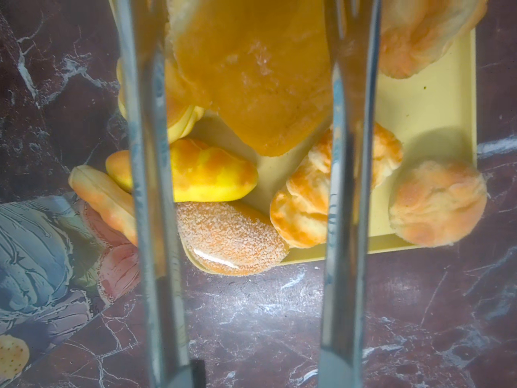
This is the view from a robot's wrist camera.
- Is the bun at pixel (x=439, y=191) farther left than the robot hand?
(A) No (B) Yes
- (A) No
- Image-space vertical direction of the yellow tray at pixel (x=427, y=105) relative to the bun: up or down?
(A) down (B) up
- (B) up
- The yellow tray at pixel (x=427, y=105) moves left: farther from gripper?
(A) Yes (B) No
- (B) No
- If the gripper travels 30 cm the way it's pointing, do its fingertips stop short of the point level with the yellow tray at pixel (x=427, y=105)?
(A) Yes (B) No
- (B) No
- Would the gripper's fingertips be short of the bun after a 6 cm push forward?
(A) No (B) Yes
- (B) Yes
